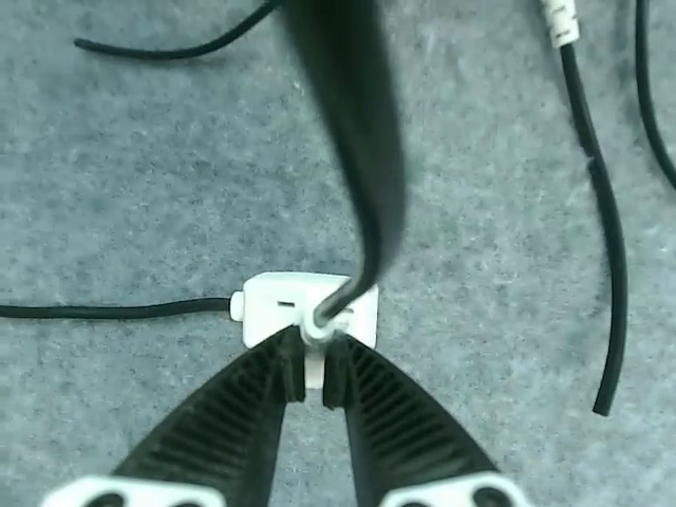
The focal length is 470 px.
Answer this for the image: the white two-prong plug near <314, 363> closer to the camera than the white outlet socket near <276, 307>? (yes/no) yes
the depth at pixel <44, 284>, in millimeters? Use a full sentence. The estimated depth of pixel <44, 284> from the camera is 202 mm.
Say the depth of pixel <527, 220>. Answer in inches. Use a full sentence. The range from the camera to pixel <527, 220> is 6.8 in.
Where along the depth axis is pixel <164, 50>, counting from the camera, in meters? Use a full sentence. The estimated depth of pixel <164, 50> from the camera is 0.181 m.
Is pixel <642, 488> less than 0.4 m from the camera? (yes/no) yes
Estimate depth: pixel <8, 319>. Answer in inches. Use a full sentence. Pixel <8, 319> appears at a camera distance of 8.2 in.
